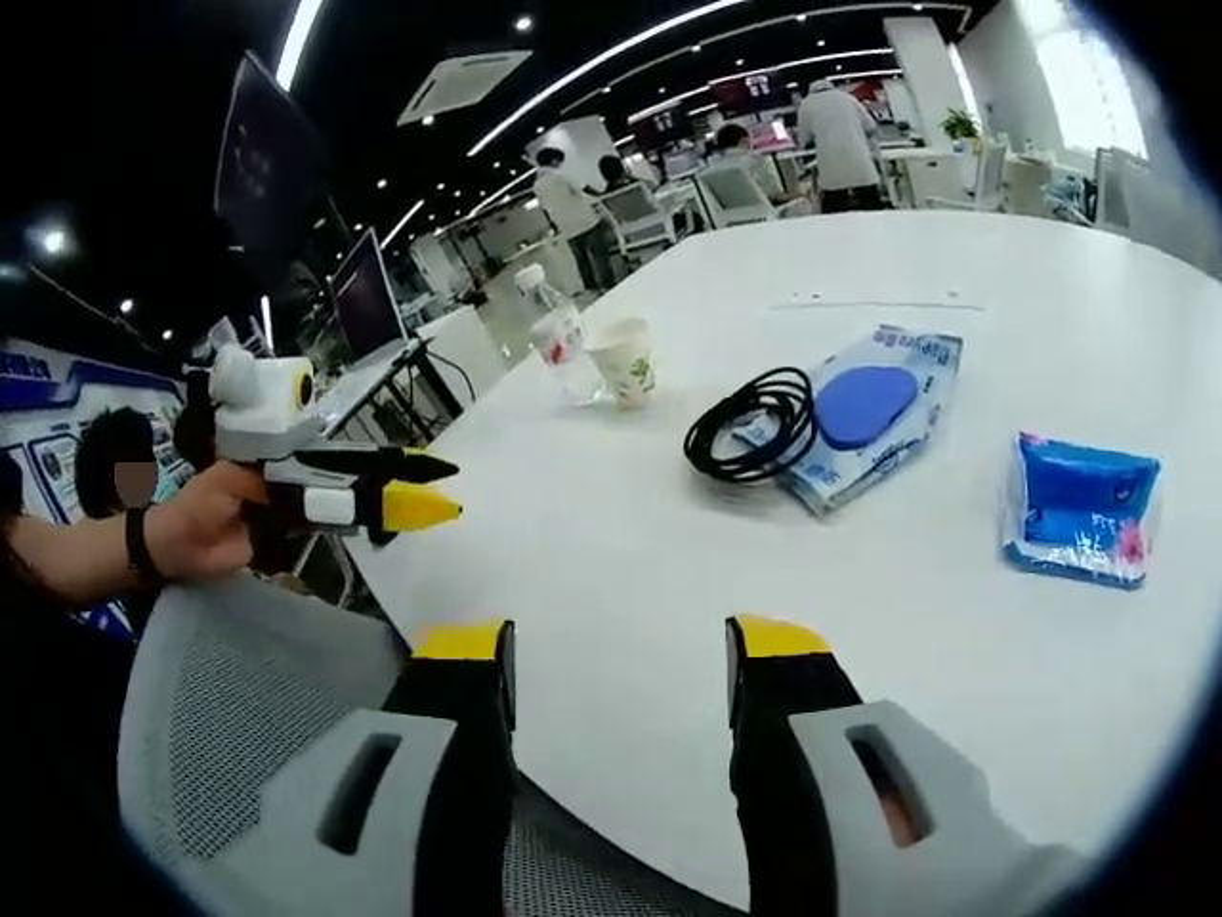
- Which is further off, the bottle or the blue wipes pack near (884, 390)? Answer in a sentence.
- Comparing the bottle with the blue wipes pack near (884, 390), the object at greater depth is the bottle.
- Estimate the cup near (621, 352)'s real width, not how big it looks in the image. Answer in a sentence.
- The real-world width of the cup near (621, 352) is close to 54 mm.
- What's the camera depth reading for the cup near (621, 352)? Answer in a sentence.
- From the look of it, the cup near (621, 352) is 383 mm from the camera.
